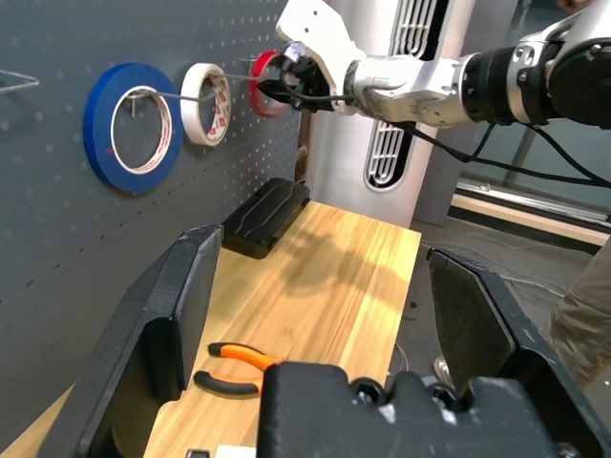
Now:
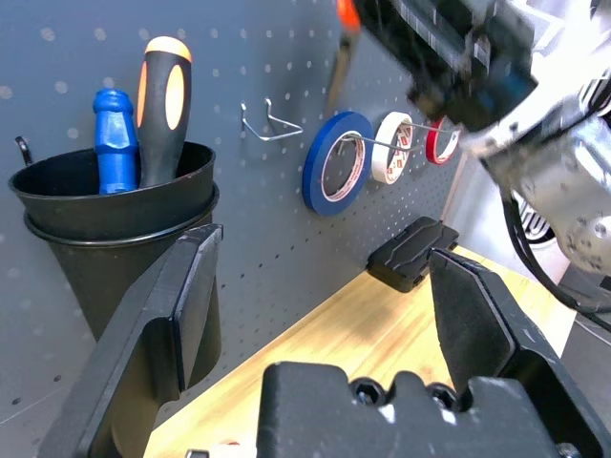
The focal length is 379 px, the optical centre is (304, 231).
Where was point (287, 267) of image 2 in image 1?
[98, 259]
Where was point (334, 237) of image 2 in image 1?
[157, 214]
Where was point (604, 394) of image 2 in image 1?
hidden
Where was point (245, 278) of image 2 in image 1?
[36, 283]
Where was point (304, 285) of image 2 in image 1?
[131, 275]
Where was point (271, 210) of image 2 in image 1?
[46, 194]
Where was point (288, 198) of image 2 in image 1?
[70, 177]
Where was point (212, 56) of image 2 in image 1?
out of view
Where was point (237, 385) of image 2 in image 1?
hidden
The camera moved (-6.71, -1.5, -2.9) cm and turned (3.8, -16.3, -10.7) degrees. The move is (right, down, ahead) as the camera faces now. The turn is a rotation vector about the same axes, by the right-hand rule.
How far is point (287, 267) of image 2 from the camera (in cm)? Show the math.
Match in image 1: (98, 259)
Lens distortion: small
With the camera's turn undone = (98, 259) rotated by (-3.8, 16.3, 10.7) degrees = (217, 255)
Disparity in x = 217 − 287 = -70 px
Pixels from centre = 217 − 304 = -87 px
Depth = (focal length × move right − pixels from centre × move ahead) / disparity = (379 × (-6.71) − (-87) × (-2.9)) / (-70) = (-2543.09 − 252.3) / (-70) = -2795.39 / (-70) = 39.9 cm
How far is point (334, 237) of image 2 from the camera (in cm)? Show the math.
Match in image 1: (157, 214)
Lens distortion: small
With the camera's turn undone = (157, 214) rotated by (-3.8, 16.3, 10.7) degrees = (274, 224)
Disparity in x = 274 − 334 = -60 px
Pixels from centre = 274 − 304 = -30 px
Depth = (focal length × move right − pixels from centre × move ahead) / disparity = (379 × (-6.71) − (-30) × (-2.9)) / (-60) = (-2543.09 − 87) / (-60) = -2630.09 / (-60) = 43.8 cm
